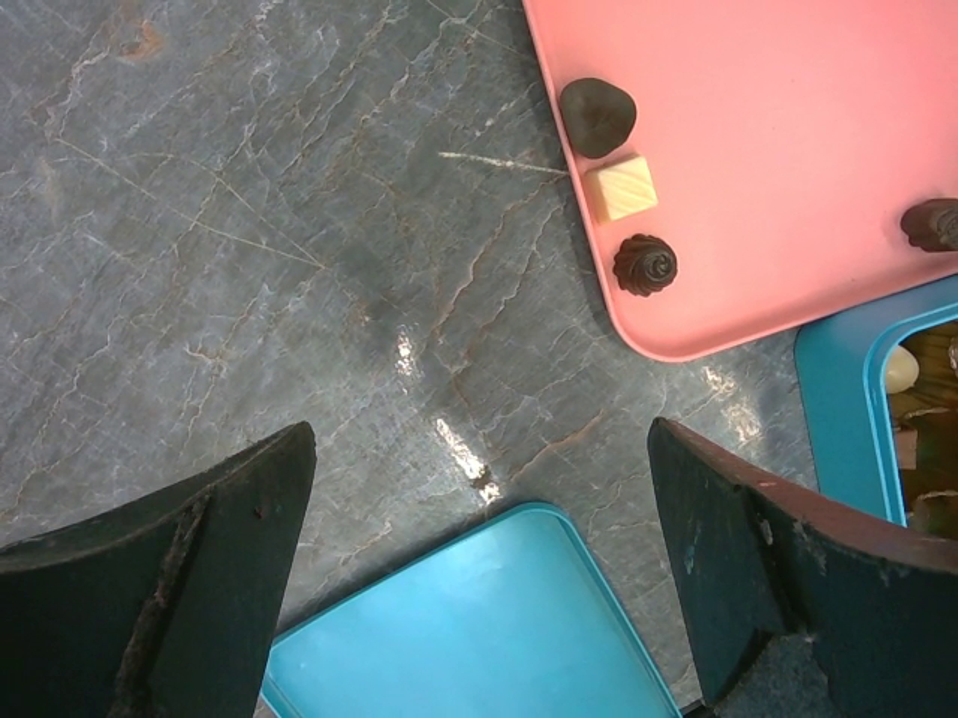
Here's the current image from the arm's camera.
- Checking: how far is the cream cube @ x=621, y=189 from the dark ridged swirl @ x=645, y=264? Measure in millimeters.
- Just about 35 mm.
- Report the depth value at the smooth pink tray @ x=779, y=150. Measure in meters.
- Roughly 0.277 m.
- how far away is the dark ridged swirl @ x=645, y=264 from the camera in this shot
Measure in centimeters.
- 26.7 cm from the camera.
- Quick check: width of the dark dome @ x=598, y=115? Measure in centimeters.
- Something like 3.1 cm.
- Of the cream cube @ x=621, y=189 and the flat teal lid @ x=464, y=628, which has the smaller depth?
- The cream cube, I think.
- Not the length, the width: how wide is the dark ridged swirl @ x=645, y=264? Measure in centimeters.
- Somewhere near 2.7 cm.
